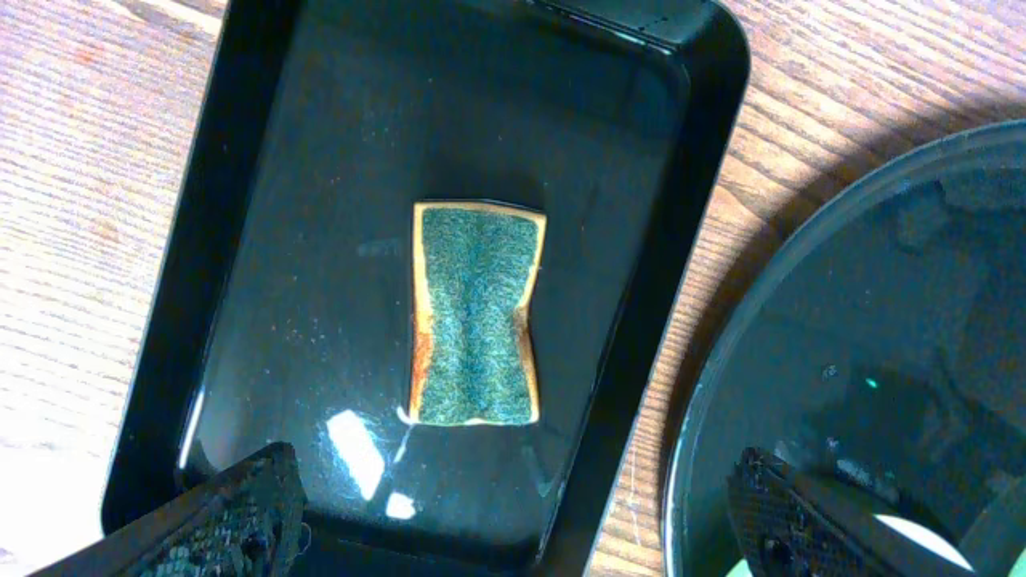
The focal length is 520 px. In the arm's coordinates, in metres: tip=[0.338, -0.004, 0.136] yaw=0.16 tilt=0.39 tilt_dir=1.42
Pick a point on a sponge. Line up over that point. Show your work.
Sponge: at (478, 313)
Spot straight below the gripper: (476, 345)
Offset right in the image ~ 0.000 m
Offset up in the image ~ 0.014 m
Image right, in the arm's axes = (cos(yaw), sin(yaw)) = (cos(0.16), sin(0.16)) = (0.987, 0.159)
Image up, in the arm's axes = (-sin(yaw), cos(yaw)) = (-0.159, 0.987)
Move = offset right * image right + offset up * image up = 0.000 * (0.987, 0.159) + 0.014 * (-0.159, 0.987) = (-0.002, 0.014) m
New position = tip + move = (0.338, -0.004) + (-0.002, 0.014) = (0.336, 0.010) m
Distance to move = sqrt((-0.002)**2 + 0.014**2) = 0.014 m
Lined up already (within 0.02 m)? 0.014 < 0.02, so yes
